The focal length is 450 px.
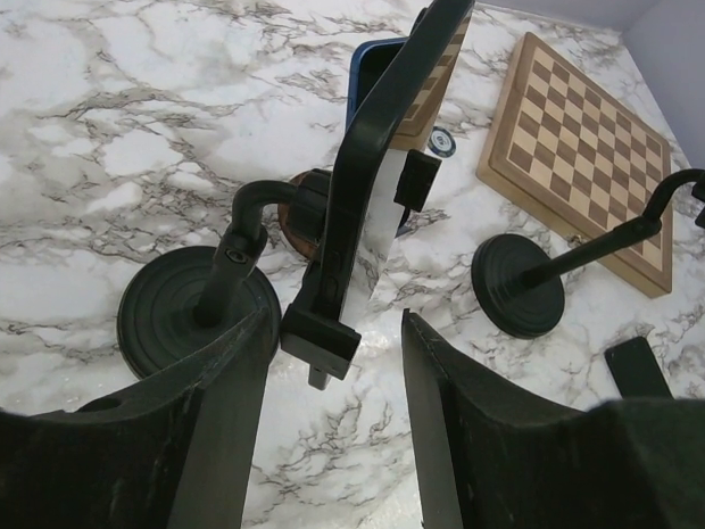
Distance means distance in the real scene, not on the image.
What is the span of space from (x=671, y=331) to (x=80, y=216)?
65.0 centimetres

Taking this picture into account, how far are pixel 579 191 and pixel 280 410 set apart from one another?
1.426ft

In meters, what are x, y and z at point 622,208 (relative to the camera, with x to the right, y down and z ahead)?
(0.343, -0.071, 0.559)

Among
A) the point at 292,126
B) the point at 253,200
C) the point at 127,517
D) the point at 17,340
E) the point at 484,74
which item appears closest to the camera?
the point at 127,517

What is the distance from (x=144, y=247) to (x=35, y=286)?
0.234 feet

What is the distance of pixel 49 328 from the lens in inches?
11.13

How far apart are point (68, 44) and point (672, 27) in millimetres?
920

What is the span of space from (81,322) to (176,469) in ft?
0.876

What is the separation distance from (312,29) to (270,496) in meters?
0.451

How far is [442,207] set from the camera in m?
0.464

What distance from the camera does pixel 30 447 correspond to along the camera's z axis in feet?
0.142

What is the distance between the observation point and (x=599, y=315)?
50.4cm

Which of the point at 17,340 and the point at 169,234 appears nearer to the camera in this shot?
the point at 17,340

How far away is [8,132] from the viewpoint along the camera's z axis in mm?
316

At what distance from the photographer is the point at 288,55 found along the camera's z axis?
45.3cm

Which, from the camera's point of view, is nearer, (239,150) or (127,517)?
(127,517)

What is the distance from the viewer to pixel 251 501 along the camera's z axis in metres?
0.293

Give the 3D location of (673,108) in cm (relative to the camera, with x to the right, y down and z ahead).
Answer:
(56.5, -27.4, 77.4)

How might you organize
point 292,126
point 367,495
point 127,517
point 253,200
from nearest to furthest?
point 127,517
point 253,200
point 367,495
point 292,126

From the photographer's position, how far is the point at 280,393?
1.073 feet

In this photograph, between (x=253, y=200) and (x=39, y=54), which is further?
(x=39, y=54)

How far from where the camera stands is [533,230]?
20.11 inches

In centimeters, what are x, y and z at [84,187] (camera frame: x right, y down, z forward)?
(-19.5, -5.6, 32.3)
